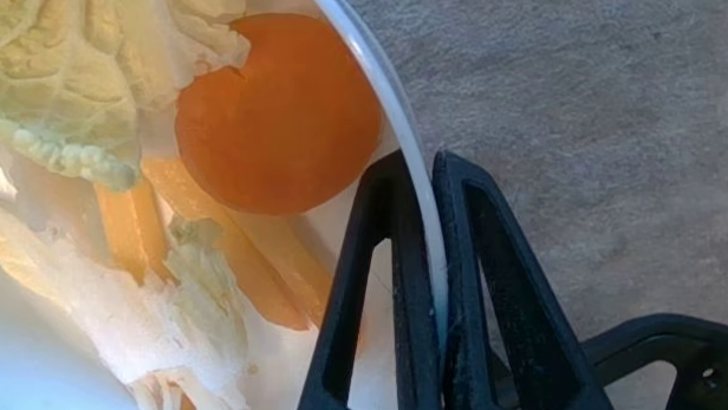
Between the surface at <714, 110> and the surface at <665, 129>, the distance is 4.8cm.
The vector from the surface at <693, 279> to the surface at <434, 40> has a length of 36.3cm.
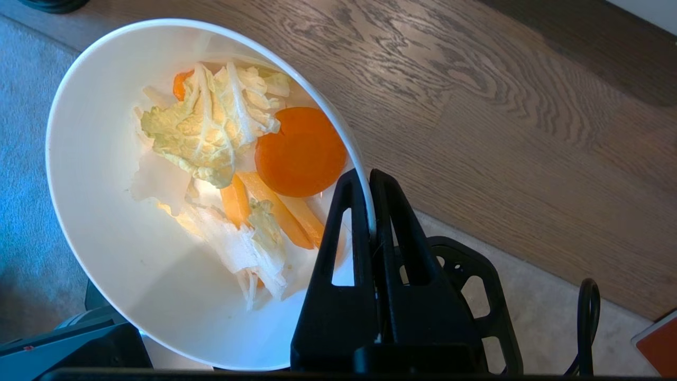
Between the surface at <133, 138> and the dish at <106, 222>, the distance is 3.7cm.
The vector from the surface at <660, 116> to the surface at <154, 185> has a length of 94.9cm.
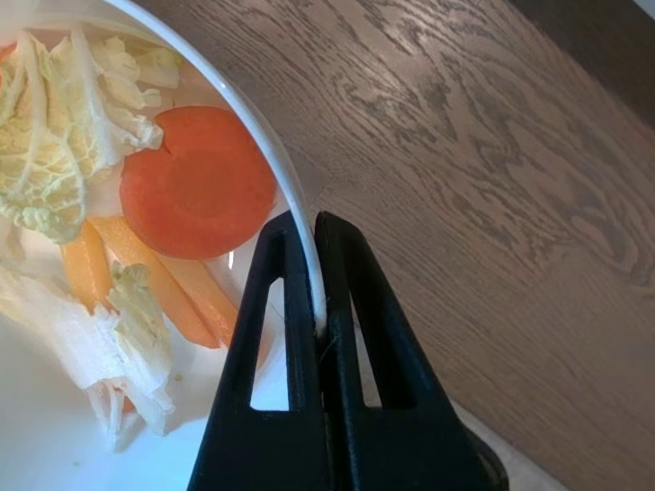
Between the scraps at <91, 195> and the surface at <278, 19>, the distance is 63.9cm.
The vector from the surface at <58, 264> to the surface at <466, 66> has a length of 67.3cm.
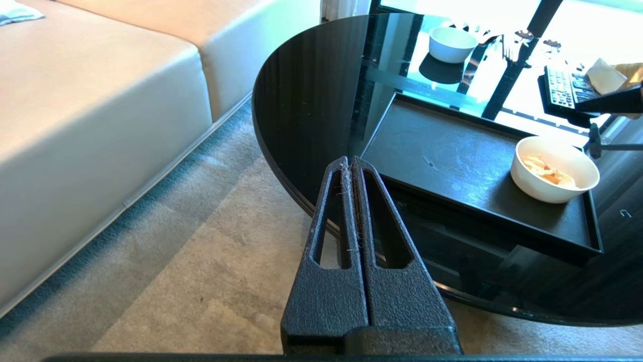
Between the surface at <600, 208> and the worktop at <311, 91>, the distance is 53.9cm.
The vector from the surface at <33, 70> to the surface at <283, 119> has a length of 56.5cm.
